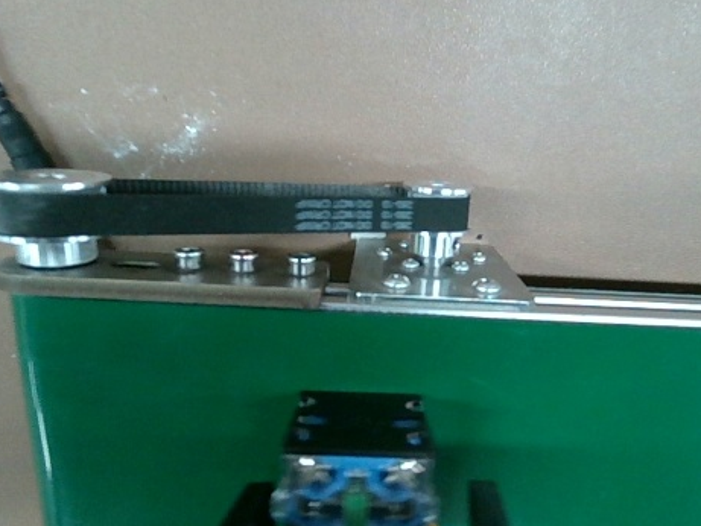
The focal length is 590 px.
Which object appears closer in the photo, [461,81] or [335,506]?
[335,506]

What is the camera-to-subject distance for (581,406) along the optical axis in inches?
6.08

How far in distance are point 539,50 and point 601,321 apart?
99mm

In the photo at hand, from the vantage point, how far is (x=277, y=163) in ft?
0.684

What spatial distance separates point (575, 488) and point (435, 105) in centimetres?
13.0

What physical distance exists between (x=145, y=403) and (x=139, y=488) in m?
0.027

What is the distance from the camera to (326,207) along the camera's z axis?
165 mm

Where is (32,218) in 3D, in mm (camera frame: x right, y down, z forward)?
(-75, -11, 149)

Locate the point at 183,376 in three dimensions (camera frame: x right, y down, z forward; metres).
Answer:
(-0.043, 0.030, 0.156)

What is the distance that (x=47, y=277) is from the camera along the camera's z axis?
152 mm

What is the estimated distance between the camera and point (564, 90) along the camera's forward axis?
199 mm

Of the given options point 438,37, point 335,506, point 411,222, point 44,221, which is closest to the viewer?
point 335,506

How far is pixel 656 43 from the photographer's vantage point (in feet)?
0.635

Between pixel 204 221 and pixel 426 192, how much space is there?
63mm

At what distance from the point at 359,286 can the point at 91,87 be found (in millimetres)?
118

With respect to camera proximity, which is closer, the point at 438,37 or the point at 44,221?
the point at 44,221

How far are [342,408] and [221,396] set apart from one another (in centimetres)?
3.4

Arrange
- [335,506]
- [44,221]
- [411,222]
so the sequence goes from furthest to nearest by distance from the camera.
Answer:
[411,222], [44,221], [335,506]

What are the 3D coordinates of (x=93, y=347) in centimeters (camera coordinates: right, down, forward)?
(-6.5, 2.2, 15.6)

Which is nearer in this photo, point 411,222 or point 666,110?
point 411,222

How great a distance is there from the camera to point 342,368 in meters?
0.154

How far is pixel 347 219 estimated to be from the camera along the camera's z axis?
16.7 cm

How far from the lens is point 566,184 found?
20.7cm
